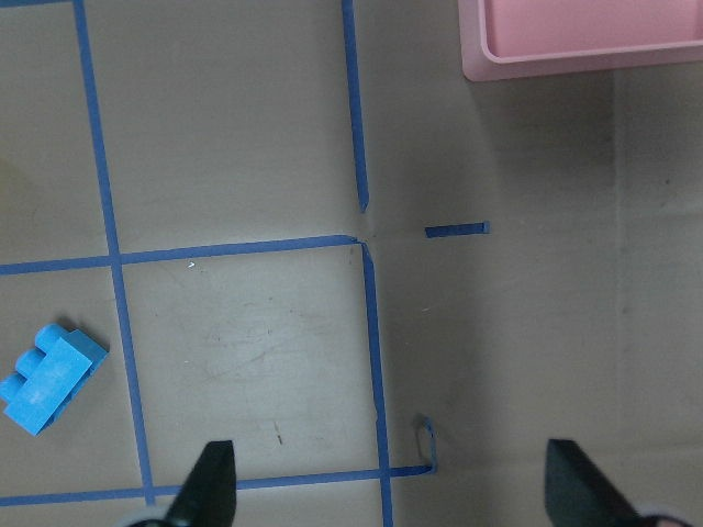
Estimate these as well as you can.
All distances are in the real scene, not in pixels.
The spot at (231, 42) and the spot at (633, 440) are 547 mm apart.
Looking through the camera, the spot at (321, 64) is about 463 mm away.
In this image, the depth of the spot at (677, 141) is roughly 472 mm.
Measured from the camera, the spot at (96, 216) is 482 mm away.
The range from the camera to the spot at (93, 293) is 493 mm.
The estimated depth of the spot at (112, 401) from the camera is 507 mm.
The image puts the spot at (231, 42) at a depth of 461 mm.
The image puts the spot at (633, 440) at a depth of 511 mm.
